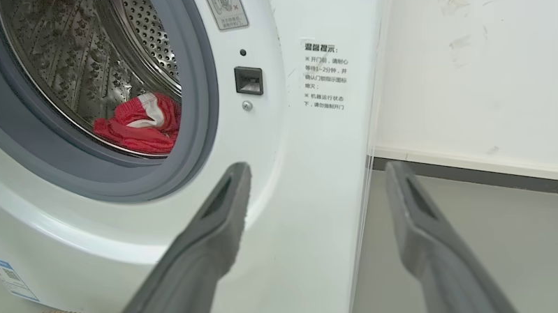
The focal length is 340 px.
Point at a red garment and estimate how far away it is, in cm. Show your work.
Pixel: (142, 126)
Edge pixels: (130, 149), (143, 94)
Span in the image = √((143 - 130)² + (149 - 94)²) = 57 px
Actual span ≈ 8.0 cm
Depth = focal length · actual span / span in the image = 340 · 8.0 / 57 = 47.7 cm
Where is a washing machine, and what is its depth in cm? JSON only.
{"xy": [71, 18], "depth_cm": 51.7}
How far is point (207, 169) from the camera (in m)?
0.341
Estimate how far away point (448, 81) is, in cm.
80.1
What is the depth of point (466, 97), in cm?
81.0
